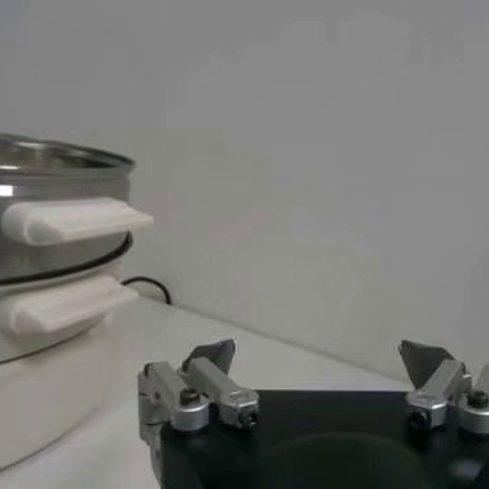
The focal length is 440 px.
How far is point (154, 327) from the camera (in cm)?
57.0
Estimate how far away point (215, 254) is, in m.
0.608
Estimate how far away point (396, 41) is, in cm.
47.6
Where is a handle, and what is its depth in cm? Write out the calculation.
Location: (44, 223)
Endpoints: (3, 225), (152, 217)
Apparent size = √((152 - 3)² + (225 - 217)²) = 149 px
Physical size ≈ 9.2 cm
Distance = focal length · physical size / apparent size = 440 · 9.2 / 149 = 27.2 cm
